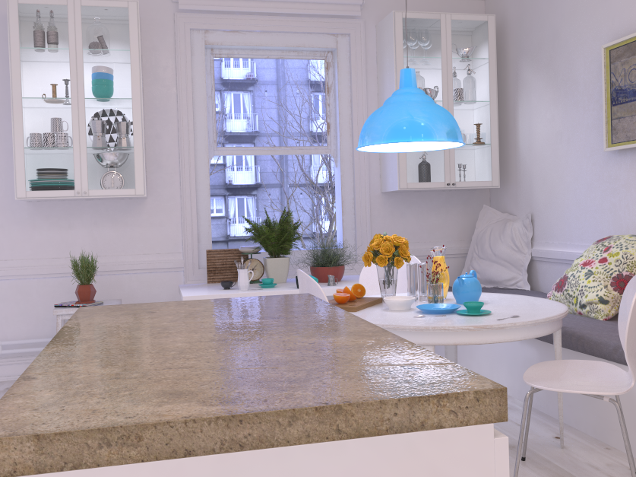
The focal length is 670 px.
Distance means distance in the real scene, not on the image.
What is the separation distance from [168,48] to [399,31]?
5.56 feet

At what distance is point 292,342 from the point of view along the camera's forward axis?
1.24 meters

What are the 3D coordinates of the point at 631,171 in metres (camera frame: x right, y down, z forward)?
(1.81, -0.39, 3.90)

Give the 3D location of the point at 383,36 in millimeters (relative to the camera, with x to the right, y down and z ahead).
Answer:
(498, -1541, 5121)

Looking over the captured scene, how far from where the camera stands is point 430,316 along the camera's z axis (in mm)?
2858

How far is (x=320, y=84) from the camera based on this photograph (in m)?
5.34

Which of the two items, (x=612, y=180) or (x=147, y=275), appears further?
(x=147, y=275)

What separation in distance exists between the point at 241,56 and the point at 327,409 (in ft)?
15.3

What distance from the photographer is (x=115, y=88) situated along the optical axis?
4454 millimetres

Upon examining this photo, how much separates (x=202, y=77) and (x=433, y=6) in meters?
1.94

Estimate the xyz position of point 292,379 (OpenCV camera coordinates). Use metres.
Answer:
(-0.04, 0.20, 0.97)

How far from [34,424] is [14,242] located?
14.1 feet

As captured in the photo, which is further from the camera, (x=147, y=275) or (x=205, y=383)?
(x=147, y=275)

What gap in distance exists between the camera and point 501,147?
5328 mm

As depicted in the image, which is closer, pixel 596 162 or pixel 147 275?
pixel 596 162

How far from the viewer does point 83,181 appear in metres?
4.42

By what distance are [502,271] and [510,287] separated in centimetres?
13

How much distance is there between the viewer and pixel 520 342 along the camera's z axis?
3.75 metres

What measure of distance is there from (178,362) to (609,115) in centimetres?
358

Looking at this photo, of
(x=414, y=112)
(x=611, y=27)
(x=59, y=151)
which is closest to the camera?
(x=414, y=112)

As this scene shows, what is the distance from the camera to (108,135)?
445cm

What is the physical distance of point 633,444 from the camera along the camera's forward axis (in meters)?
2.89

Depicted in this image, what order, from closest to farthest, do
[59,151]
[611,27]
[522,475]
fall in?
1. [522,475]
2. [611,27]
3. [59,151]
